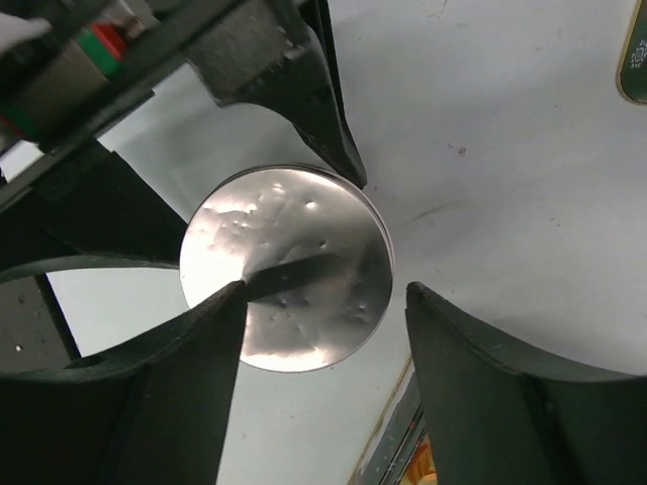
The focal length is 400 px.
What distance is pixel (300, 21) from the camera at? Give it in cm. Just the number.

7.0

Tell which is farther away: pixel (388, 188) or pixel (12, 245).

pixel (388, 188)

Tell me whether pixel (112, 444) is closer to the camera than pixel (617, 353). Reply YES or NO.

YES

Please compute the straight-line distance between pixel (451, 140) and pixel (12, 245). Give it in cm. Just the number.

18.4

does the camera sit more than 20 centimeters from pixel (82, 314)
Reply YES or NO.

YES

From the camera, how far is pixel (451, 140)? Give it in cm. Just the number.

19.6

